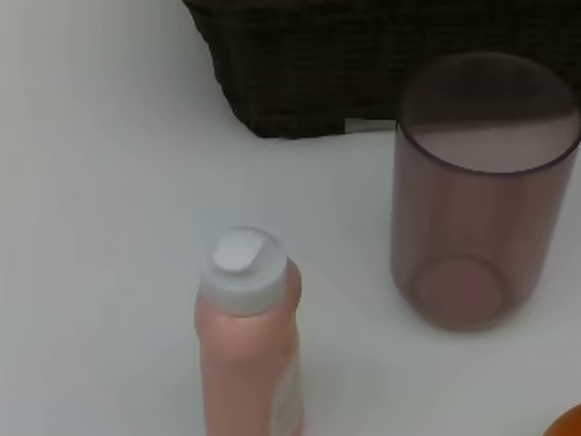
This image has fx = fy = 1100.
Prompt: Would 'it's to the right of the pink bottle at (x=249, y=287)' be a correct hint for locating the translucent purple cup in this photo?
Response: yes

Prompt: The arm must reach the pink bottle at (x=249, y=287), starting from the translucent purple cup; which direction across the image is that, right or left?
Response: left

